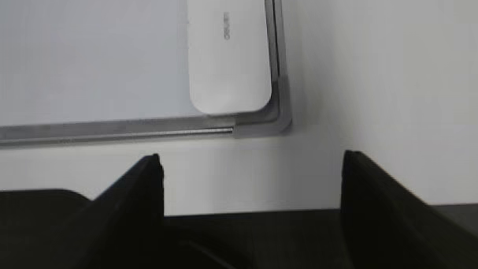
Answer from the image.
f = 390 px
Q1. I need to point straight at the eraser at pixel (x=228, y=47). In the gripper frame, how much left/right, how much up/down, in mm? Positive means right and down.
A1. (-14, 20)

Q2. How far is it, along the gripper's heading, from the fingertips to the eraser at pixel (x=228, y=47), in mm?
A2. 205

